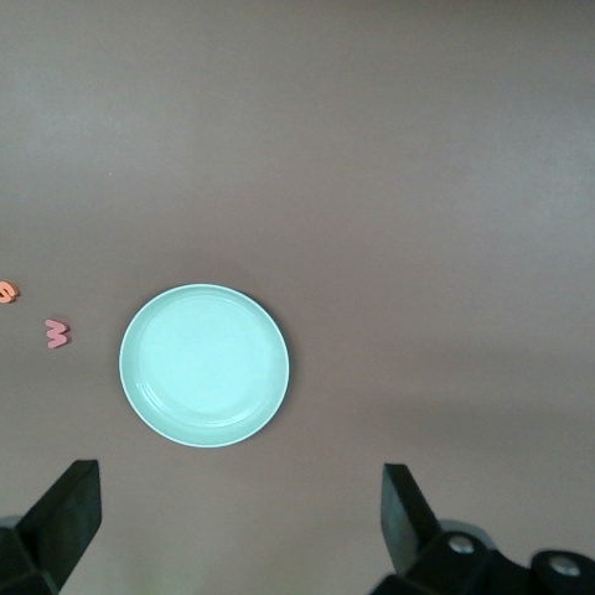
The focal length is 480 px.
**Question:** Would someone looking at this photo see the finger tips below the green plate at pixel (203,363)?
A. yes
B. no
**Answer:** A

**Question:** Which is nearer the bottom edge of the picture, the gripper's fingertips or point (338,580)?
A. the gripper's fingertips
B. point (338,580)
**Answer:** B

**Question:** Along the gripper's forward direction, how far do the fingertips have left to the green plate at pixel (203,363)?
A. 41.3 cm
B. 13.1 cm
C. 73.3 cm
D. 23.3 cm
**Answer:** A

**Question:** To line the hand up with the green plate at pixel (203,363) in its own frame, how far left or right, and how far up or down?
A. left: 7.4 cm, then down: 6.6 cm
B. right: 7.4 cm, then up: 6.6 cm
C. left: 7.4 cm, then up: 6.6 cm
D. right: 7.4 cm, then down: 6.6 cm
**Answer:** A

